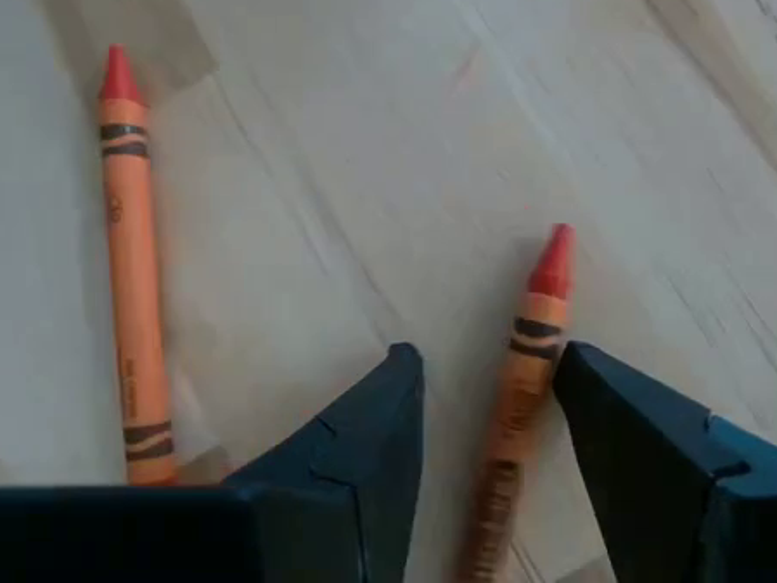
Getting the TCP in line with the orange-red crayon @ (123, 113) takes 78 millimeters left and 46 millimeters up.
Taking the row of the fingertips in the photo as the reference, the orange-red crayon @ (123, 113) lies above it.
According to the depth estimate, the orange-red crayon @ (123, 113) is 114 millimeters from the camera.
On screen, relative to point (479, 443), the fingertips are higher.
